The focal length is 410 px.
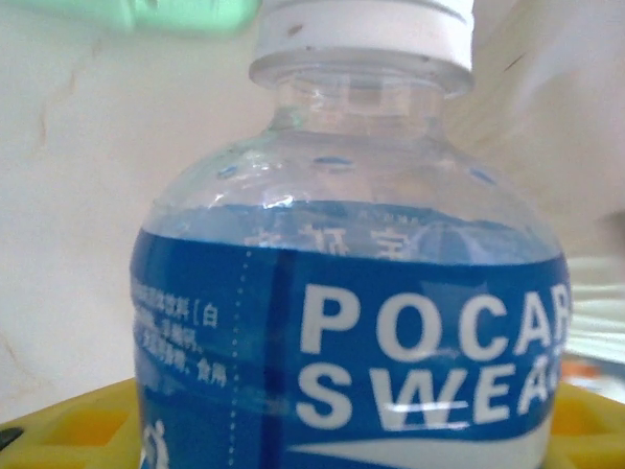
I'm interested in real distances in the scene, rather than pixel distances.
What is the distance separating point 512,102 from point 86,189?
0.32 meters

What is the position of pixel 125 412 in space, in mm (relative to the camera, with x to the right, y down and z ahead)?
(-33, 31, 72)

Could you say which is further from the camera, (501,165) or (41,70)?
(501,165)

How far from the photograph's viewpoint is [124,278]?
0.27m

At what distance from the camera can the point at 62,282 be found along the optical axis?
10.27 inches

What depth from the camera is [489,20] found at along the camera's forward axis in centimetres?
36.4

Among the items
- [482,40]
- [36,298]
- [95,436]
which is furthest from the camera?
[482,40]

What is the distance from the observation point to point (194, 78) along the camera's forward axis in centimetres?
30.2

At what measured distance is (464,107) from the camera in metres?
0.34

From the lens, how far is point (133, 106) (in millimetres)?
290

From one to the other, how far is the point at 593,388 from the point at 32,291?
37.7 cm

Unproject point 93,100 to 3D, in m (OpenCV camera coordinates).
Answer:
(-0.152, -0.093, 0.285)

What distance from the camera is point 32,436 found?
0.06 metres

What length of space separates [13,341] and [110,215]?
0.305 feet

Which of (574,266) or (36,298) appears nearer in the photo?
(36,298)

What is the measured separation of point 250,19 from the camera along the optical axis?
12.04 inches

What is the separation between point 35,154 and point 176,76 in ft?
0.35

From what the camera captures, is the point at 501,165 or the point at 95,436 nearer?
the point at 95,436

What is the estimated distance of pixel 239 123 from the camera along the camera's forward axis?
0.30 meters

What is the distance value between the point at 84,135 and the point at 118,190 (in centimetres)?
4.5

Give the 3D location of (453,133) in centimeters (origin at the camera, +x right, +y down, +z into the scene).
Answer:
(11.6, -8.4, 33.5)

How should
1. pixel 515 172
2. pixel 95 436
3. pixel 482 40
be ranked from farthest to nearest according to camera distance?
pixel 482 40 → pixel 515 172 → pixel 95 436

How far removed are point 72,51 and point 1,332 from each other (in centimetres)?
19.3
